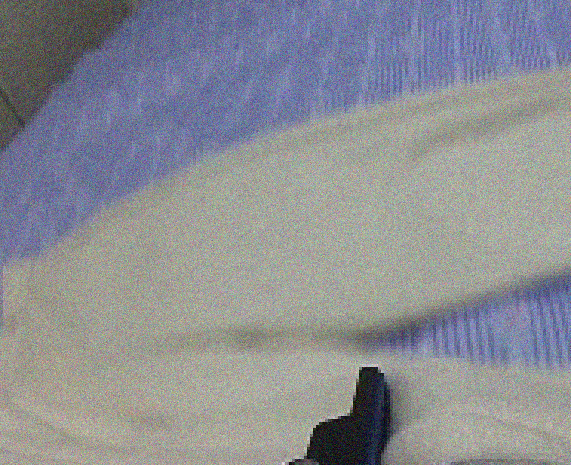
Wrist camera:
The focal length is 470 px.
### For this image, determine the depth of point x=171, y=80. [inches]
28.3 inches

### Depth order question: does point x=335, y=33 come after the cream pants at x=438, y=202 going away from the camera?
yep

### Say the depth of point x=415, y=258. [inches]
11.8 inches

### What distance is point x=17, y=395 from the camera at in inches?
14.7 inches

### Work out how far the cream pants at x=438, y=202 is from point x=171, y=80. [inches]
21.1 inches

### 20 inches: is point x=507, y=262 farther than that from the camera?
nope

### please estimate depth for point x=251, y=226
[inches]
14.9 inches

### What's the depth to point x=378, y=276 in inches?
11.7 inches

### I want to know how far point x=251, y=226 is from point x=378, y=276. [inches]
4.8 inches

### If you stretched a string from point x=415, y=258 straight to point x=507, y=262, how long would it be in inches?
2.4 inches

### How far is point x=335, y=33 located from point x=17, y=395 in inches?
22.8 inches

